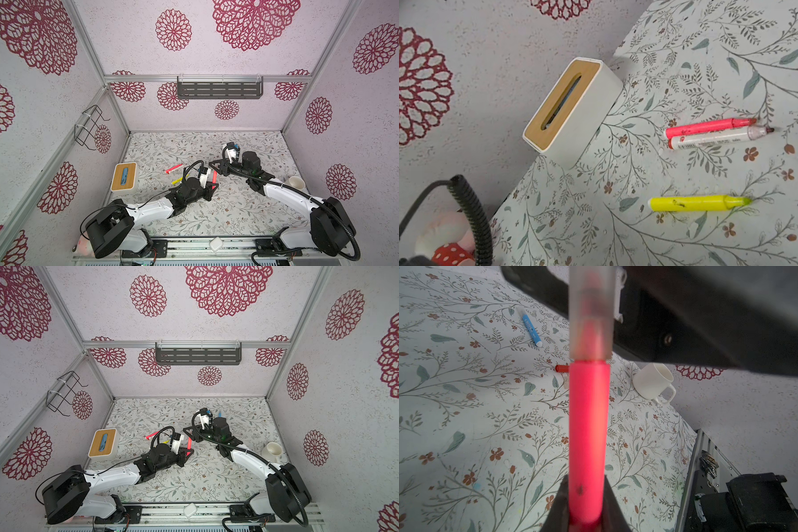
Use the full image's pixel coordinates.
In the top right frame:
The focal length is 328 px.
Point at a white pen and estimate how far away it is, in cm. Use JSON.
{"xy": [716, 139], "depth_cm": 37.8}
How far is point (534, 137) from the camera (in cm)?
57.1
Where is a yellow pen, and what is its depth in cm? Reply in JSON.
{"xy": [698, 203], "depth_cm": 34.7}
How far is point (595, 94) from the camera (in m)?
0.555
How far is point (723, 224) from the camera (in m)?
0.330
